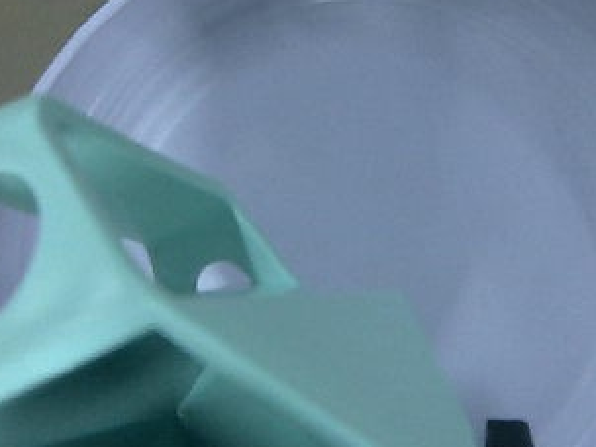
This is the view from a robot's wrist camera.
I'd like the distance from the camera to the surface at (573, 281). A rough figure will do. 26 centimetres
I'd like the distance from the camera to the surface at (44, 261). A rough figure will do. 11 centimetres
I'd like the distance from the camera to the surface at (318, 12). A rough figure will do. 25 centimetres
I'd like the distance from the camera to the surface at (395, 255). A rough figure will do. 26 centimetres
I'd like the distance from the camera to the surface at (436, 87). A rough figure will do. 25 centimetres
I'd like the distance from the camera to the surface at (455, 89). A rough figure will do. 25 centimetres
